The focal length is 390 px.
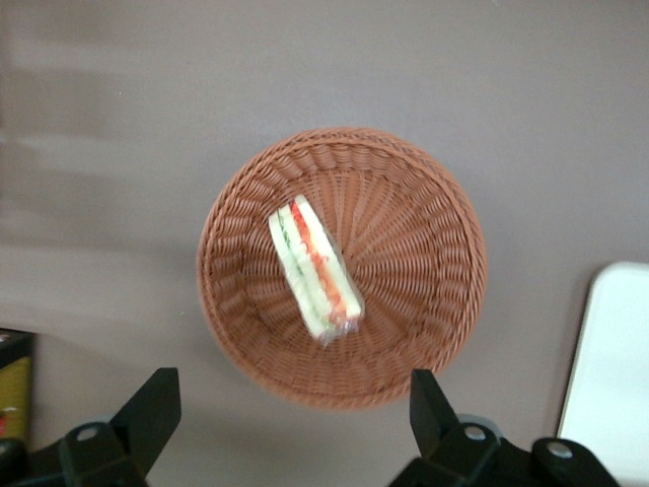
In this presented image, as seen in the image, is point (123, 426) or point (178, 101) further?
point (178, 101)

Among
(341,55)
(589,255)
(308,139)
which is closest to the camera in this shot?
(308,139)

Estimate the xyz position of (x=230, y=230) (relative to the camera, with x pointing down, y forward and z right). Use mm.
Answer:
(-19, 410, -101)

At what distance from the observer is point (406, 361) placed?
433mm

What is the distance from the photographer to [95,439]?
10.2 centimetres

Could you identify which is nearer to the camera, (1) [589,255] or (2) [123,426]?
(2) [123,426]

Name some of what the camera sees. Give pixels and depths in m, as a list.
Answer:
- cream tray (613, 386): 0.472 m
- sandwich (314, 269): 0.355 m
- reddish-brown wicker basket (427, 265): 0.440 m

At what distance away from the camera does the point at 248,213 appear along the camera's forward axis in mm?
419

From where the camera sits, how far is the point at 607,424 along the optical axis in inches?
18.83

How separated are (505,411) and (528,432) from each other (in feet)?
0.137

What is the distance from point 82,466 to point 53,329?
18.23 inches

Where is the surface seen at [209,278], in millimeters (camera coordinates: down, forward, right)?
(30, 400, -120)

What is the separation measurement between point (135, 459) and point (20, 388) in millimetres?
461

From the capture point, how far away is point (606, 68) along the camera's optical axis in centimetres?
42.4

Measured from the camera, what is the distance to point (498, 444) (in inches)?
3.93

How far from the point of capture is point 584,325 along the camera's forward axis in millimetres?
458

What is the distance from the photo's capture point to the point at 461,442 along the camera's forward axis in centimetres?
10.0

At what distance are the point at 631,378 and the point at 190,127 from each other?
0.594 m
